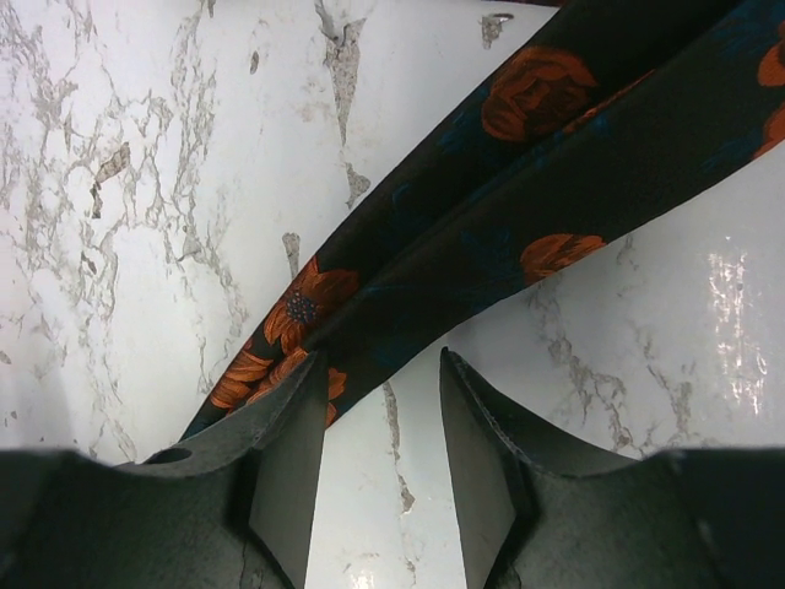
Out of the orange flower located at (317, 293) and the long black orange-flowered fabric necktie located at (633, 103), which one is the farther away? The orange flower
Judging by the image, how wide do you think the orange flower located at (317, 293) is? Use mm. 15 millimetres
